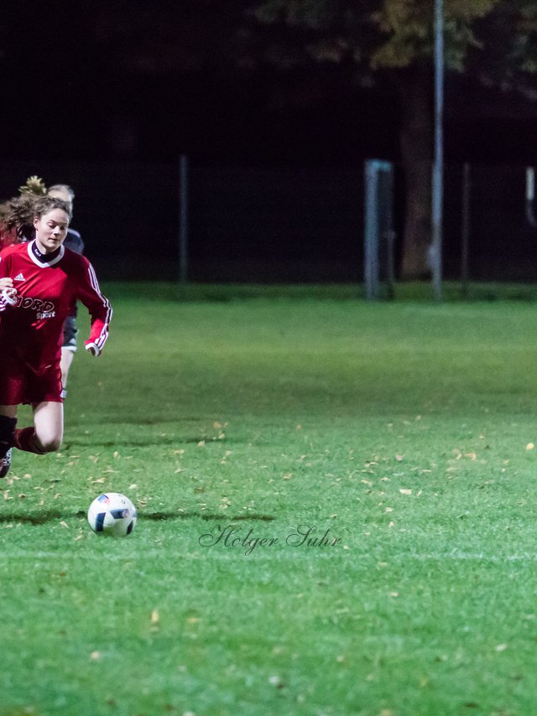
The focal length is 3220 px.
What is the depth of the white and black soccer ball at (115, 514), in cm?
1533.6
